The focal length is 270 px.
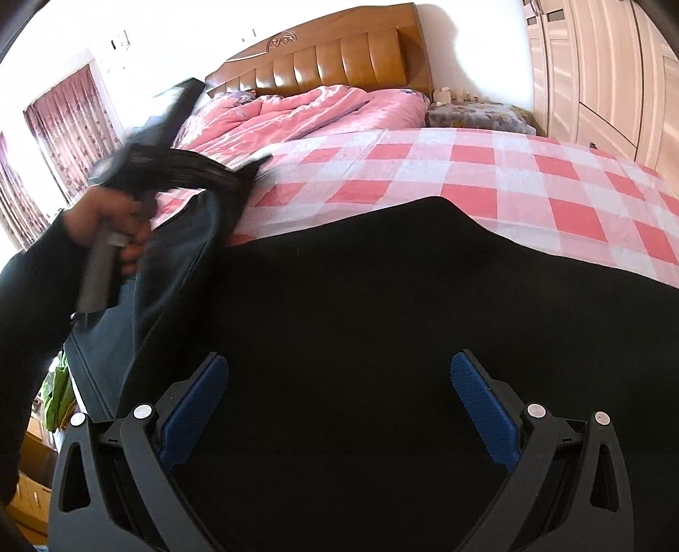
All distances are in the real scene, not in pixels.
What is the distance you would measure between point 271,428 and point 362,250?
12.5 centimetres

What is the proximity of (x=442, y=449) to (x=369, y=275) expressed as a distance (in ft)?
0.36

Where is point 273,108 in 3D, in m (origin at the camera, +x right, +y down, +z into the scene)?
(-0.350, -0.894, 1.209)

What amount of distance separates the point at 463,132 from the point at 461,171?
0.14 m

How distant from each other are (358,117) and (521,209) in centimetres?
90.6

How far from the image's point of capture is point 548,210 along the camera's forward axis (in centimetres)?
19.0

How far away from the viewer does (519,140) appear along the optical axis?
0.944 ft

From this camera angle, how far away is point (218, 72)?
62.31 inches

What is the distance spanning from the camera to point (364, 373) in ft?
0.43

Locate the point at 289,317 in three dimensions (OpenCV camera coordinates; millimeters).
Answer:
(-33, 27, 171)

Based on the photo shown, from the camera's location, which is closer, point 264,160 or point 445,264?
point 445,264

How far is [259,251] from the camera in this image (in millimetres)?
212

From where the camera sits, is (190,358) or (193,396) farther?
(190,358)

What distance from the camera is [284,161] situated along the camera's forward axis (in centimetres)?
42.1

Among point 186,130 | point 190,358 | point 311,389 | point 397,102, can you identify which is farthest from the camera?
point 186,130

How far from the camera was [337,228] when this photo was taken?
0.20 meters

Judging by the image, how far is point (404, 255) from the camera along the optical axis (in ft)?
0.55

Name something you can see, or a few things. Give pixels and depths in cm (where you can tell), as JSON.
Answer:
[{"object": "padded brown headboard", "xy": [339, 60], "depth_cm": 120.3}, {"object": "black pants", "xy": [361, 304], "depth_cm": 15.9}, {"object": "rumpled pink quilt", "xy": [304, 112], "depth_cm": 95.3}, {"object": "pink-and-white checked sheet", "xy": [470, 164], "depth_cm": 26.7}, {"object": "dark sleeve", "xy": [20, 322]}, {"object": "pale wardrobe", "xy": [601, 77]}]
